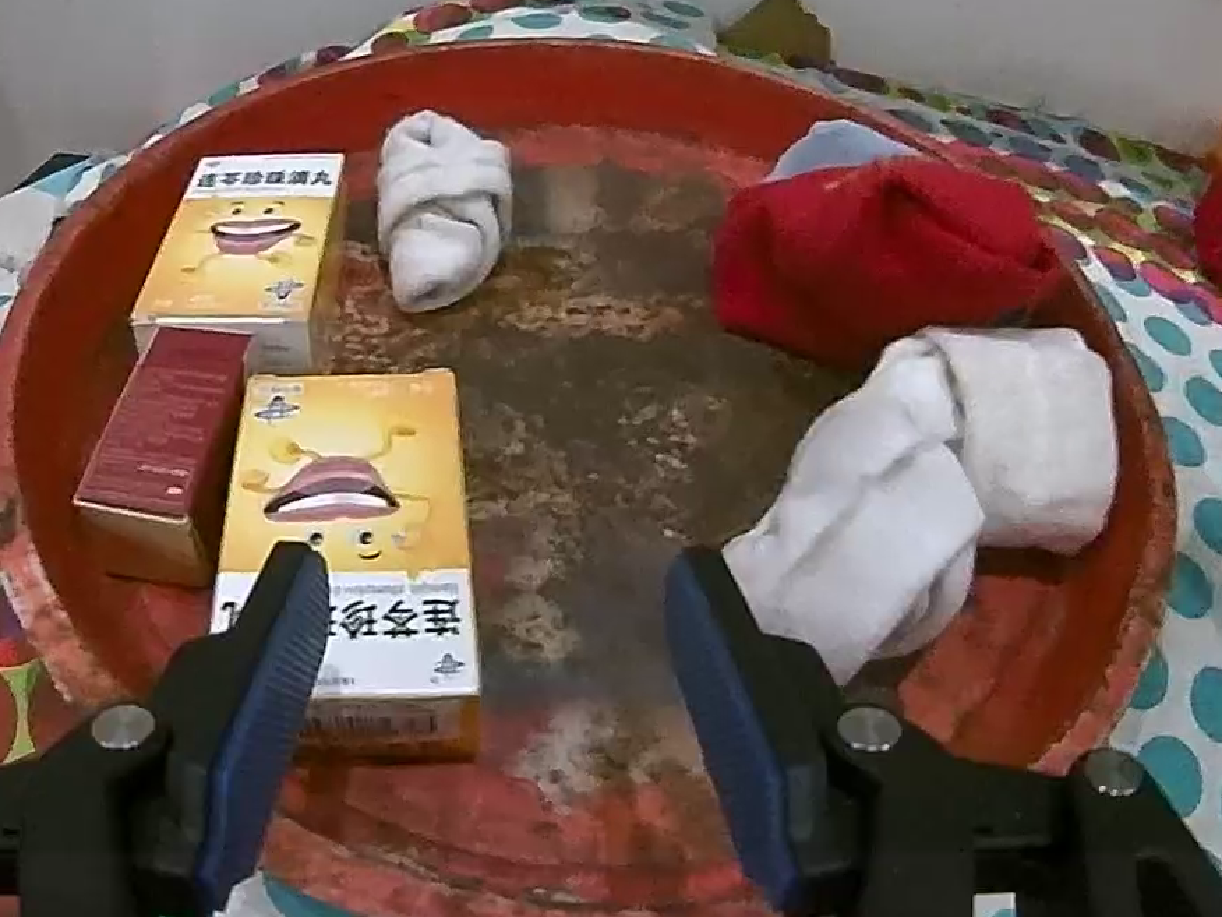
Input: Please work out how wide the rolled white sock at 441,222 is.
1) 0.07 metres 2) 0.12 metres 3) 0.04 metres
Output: 3
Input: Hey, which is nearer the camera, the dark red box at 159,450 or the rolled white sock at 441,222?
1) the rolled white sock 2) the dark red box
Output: 2
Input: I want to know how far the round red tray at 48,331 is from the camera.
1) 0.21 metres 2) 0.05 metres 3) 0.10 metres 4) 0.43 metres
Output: 1
